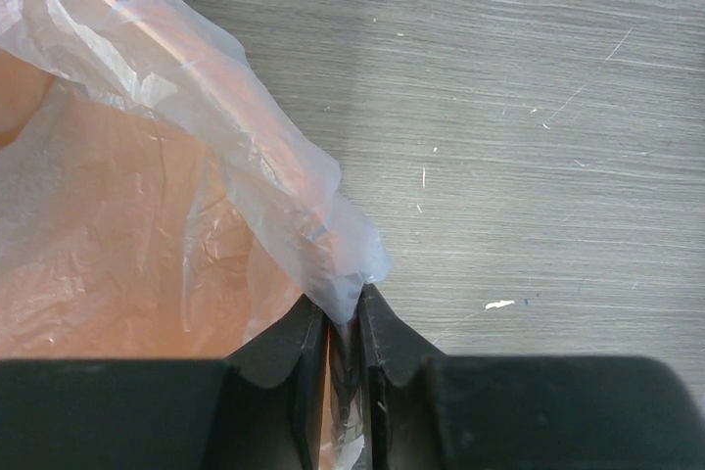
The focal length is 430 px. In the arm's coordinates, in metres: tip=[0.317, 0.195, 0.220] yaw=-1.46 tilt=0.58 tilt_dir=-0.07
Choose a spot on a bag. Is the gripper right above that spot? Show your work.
Bag: pixel (148, 217)
Where the gripper would land: (315, 187)
Gap right in the image: about -0.121 m
Gap up in the image: about -0.012 m
Image right, in the arm's axes = (cos(yaw), sin(yaw)) = (cos(-1.46), sin(-1.46)) = (0.111, -0.994)
Image up, in the arm's axes = (-sin(yaw), cos(yaw)) = (0.994, 0.111)
Move = gap right * image right + gap up * image up = -0.121 * (0.111, -0.994) + (-0.012) * (0.994, 0.111) = (-0.025, 0.119) m
Target = tip + move = (0.317, 0.195) + (-0.025, 0.119) = (0.292, 0.314) m
Distance to move = sqrt((-0.025)^2 + 0.119^2) = 0.122 m
Lined up (within 0.02 m)? 0.122 >= 0.02, so no
